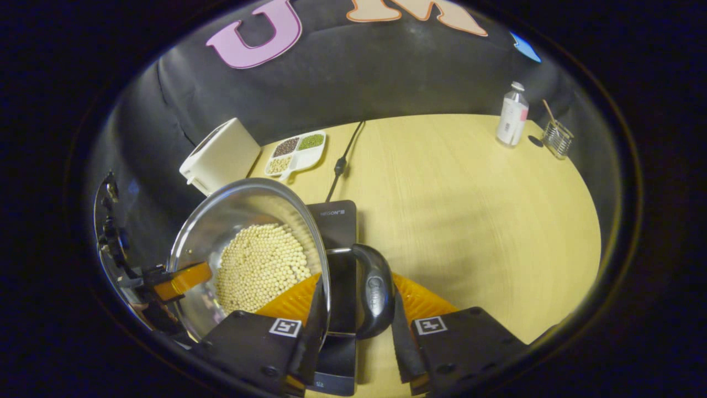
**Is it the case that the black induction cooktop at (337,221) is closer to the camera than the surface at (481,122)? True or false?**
true

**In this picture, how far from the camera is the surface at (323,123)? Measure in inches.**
The camera is separated from the surface at (323,123) by 18.4 in.

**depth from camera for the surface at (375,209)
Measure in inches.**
The range from the camera to the surface at (375,209) is 11.6 in.

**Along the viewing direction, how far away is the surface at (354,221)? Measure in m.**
Looking through the camera, the surface at (354,221) is about 0.224 m away.

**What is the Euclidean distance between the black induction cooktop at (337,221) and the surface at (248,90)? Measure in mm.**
Between the black induction cooktop at (337,221) and the surface at (248,90), the distance is 468 mm.

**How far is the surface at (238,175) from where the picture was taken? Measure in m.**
The distance from the camera to the surface at (238,175) is 0.392 m.

